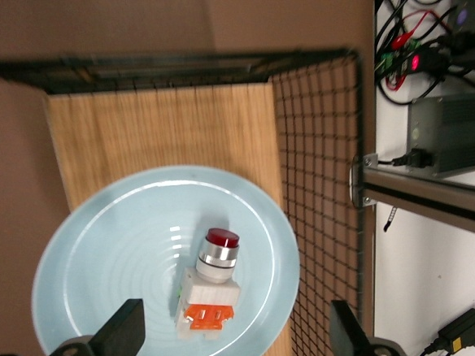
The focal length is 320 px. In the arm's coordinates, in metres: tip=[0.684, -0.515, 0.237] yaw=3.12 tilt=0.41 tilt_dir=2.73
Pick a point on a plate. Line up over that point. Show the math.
Plate: pixel (125, 247)
Going straight down, the gripper lands at: (208, 267)
Offset right in the picture ≈ -0.052 m
Offset up in the picture ≈ 0.017 m
Picture right, in the arm's axes = (cos(yaw), sin(yaw)) = (cos(3.12), sin(3.12)) = (-1.000, 0.022)
Picture up, in the arm's axes = (-sin(yaw), cos(yaw)) = (-0.022, -1.000)
Move = offset right × picture right + offset up × picture up = -0.052 × (-1.000, 0.022) + 0.017 × (-0.022, -1.000) = (0.052, -0.018) m
Target = tip + move = (0.684, -0.515) + (0.052, -0.018) = (0.736, -0.533) m
Distance to move = √(0.052² + (-0.018)²) = 0.055 m
Lined up before the move (within 0.02 m)? 0.055 ≥ 0.02, so no
